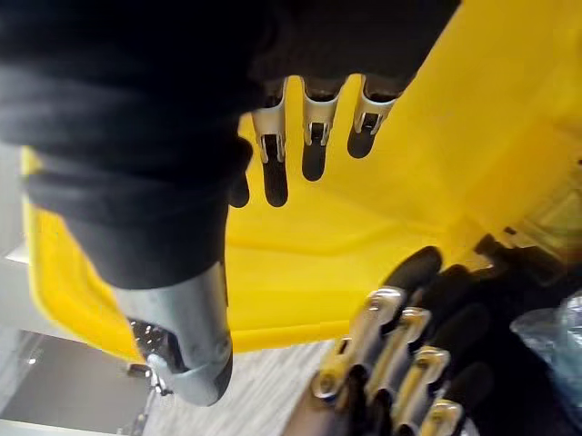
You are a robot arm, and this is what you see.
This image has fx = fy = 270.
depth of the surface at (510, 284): 20 cm
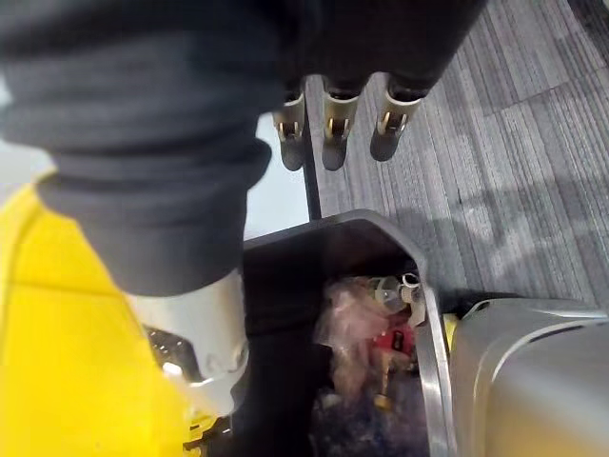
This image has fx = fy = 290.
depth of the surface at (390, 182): 69 cm
